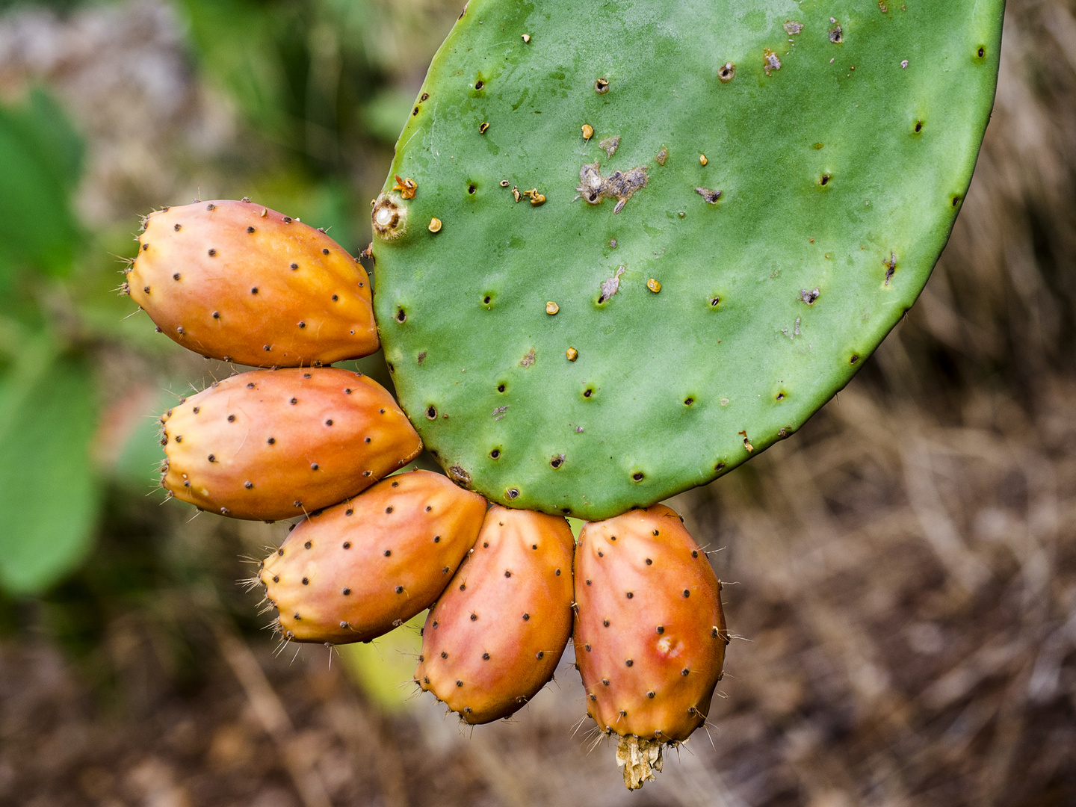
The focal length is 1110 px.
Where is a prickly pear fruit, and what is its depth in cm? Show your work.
Location: (645, 632)
Edges: (641, 511), (650, 775)
Apparent size = sqrt((650 - 641)^2 + (775 - 511)^2) = 264 px
Actual size ≈ 8.3 cm
Depth = focal length * actual size / apparent size = 1110 * 8.3 / 264 = 34.9 cm
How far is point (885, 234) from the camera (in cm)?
36.9
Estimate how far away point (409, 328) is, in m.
0.379
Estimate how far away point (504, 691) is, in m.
0.347
